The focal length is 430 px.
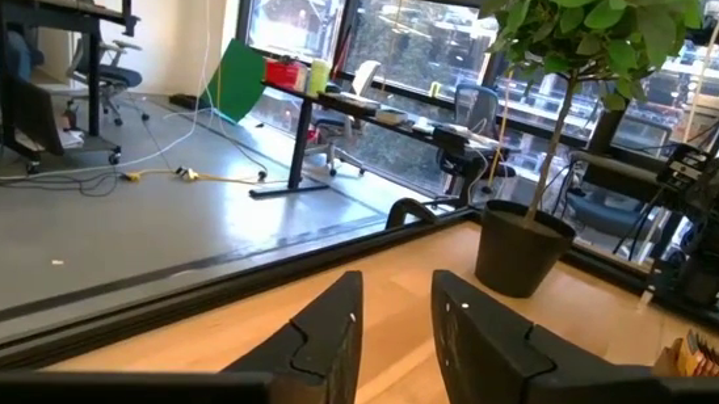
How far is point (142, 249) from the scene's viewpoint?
6.565ft

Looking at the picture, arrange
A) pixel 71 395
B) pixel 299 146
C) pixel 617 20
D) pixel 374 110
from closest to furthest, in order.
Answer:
1. pixel 71 395
2. pixel 617 20
3. pixel 374 110
4. pixel 299 146

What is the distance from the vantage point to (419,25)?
12.039 feet

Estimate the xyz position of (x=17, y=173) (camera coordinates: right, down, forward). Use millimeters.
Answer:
(-1950, -160, 2410)

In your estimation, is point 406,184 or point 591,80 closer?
point 591,80

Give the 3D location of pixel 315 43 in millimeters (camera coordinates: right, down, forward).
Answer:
(-423, -1522, 4149)

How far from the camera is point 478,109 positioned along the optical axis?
3.134 metres

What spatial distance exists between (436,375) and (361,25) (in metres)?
3.982

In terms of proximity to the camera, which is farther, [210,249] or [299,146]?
[299,146]

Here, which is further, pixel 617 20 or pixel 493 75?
pixel 493 75

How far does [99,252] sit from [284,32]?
308.7 cm

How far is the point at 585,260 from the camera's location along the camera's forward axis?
703 millimetres

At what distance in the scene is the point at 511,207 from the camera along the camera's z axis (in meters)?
0.607

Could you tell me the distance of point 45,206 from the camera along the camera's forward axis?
7.043 ft

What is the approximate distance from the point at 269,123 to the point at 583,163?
369.3 centimetres

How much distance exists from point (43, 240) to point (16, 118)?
1039mm

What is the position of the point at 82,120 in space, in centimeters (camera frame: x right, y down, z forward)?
(-199.3, -58.8, 305.4)

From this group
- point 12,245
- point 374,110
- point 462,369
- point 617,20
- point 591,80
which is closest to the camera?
point 462,369

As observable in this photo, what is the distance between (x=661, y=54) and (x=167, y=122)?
14.026 ft

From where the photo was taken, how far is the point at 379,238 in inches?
23.44

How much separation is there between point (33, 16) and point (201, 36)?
2.182 m

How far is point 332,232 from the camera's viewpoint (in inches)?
106.75

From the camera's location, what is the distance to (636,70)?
43.3 centimetres
